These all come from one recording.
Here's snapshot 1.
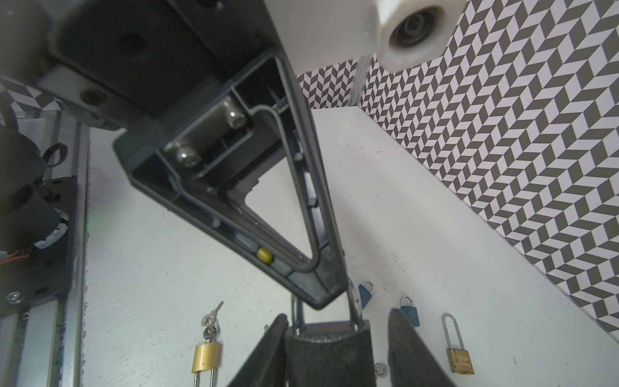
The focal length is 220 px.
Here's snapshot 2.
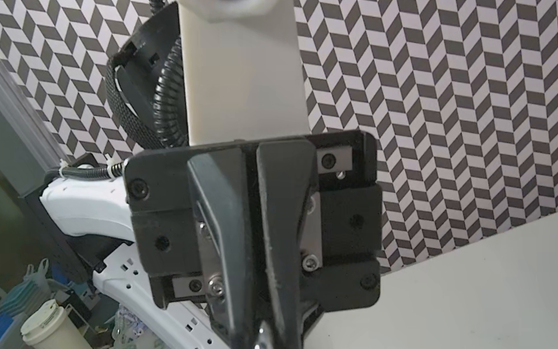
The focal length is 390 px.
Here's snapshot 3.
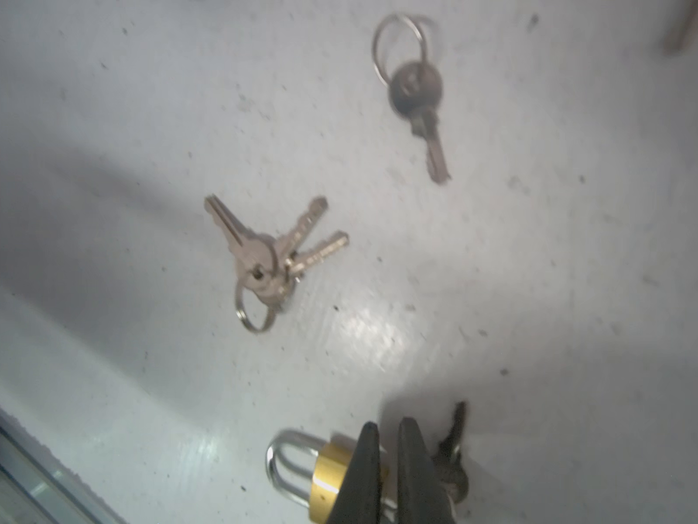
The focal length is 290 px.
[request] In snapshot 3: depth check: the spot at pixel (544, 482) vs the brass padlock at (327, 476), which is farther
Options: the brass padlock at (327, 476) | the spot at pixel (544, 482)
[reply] the brass padlock at (327, 476)
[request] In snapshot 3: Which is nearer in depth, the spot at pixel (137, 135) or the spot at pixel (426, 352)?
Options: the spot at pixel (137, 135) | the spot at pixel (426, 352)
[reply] the spot at pixel (426, 352)
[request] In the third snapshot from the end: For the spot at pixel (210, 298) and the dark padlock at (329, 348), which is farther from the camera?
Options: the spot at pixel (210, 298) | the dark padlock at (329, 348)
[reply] the spot at pixel (210, 298)
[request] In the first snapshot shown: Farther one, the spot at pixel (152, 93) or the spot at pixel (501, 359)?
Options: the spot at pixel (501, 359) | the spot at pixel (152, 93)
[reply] the spot at pixel (501, 359)
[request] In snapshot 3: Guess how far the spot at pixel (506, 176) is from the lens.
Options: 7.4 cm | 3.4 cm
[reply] 7.4 cm
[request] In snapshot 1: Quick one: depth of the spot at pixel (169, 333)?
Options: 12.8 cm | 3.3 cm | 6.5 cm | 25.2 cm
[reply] 25.2 cm
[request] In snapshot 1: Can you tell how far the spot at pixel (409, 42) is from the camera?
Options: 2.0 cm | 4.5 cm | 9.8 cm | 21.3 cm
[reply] 9.8 cm
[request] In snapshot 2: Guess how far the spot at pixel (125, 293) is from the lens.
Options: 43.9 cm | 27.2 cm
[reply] 43.9 cm
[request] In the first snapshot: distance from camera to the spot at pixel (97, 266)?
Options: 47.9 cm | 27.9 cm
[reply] 27.9 cm
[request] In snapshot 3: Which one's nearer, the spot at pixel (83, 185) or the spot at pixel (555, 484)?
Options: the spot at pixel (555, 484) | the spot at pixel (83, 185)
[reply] the spot at pixel (555, 484)
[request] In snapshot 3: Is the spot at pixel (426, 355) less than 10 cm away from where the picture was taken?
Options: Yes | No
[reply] Yes
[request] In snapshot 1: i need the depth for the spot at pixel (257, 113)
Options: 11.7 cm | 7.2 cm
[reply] 7.2 cm
